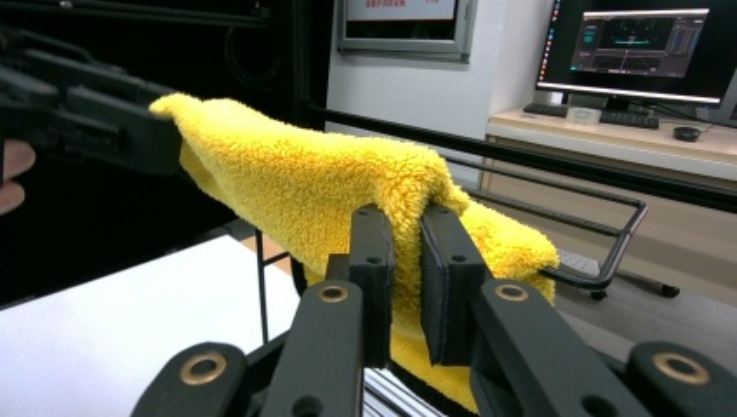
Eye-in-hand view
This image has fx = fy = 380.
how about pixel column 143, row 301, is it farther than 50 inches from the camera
no
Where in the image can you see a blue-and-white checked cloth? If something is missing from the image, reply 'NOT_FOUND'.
NOT_FOUND
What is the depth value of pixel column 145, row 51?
The camera is 47.9 inches from pixel column 145, row 51.
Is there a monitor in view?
yes
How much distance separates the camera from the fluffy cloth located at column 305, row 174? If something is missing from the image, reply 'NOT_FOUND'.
It's about 5.3 inches away.
